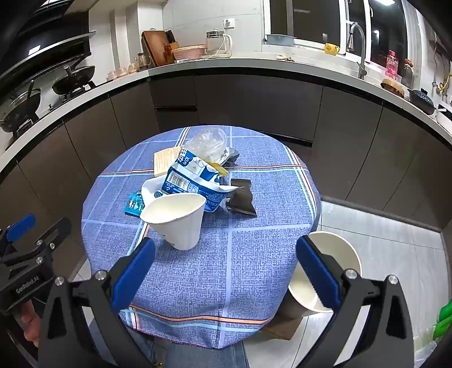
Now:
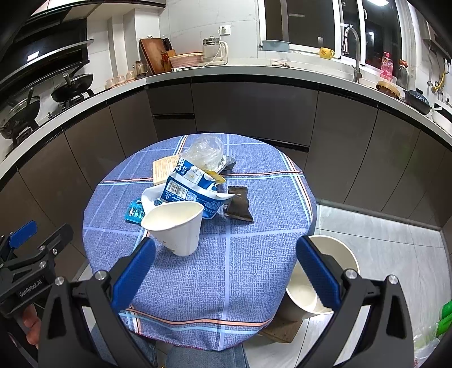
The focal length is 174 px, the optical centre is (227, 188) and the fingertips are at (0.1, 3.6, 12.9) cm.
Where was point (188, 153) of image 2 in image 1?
[190, 145]
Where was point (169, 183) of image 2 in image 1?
[170, 174]
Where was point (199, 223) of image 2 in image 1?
[200, 217]
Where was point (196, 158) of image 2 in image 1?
[199, 150]
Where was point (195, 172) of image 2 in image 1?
[197, 163]
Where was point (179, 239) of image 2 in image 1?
[179, 232]
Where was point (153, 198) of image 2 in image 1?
[153, 190]
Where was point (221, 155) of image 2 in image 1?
[225, 146]
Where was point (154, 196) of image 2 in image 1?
[154, 187]
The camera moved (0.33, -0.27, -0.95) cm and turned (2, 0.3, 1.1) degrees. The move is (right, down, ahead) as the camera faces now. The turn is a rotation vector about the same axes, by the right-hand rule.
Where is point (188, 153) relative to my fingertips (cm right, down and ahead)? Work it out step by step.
In image 1: (190, 145)
Lens distortion: small
Corrected for the turn = (190, 145) rotated by (-2, -0.3, -1.1) degrees = (189, 152)
Parallax in x = 189 - 188 = 1 px, too small to triangulate
Depth by eye: about 35.9 cm
Right of the camera: about -8.3 cm
Down from the camera: about -7.3 cm
From the fingertips = (right, down, depth) - fingertips = (-8.3, -7.3, 35.9) - (0.1, 3.6, 12.9) = (-8.4, -10.9, 23.0) cm
Would the fingertips close on that exact spot? no
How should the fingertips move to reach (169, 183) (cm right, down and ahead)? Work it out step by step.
In image 1: (170, 174)
Lens distortion: small
Corrected for the turn = (170, 174) rotated by (-2, -0.3, -1.1) degrees = (169, 181)
Parallax in y = 181 - 183 = -2 px, too small to triangulate
Depth by eye: about 23.8 cm
Right of the camera: about -8.1 cm
Down from the camera: about -0.6 cm
From the fingertips = (right, down, depth) - fingertips = (-8.1, -0.6, 23.8) - (0.1, 3.6, 12.9) = (-8.2, -4.2, 10.9) cm
Would the fingertips close on that exact spot? no
